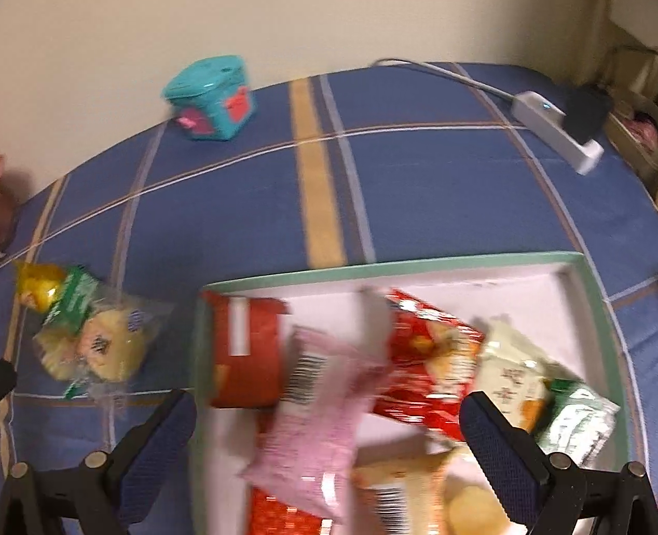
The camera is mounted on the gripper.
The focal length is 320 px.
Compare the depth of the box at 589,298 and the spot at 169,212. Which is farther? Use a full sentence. Of the two, the box at 589,298 and the spot at 169,212, the farther is the spot at 169,212.
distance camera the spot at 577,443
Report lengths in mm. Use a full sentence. The distance between the camera and the spot at 577,443 comes out to 129 millimetres.
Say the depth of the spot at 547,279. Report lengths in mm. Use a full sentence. The depth at the spot at 547,279 is 212 millimetres.
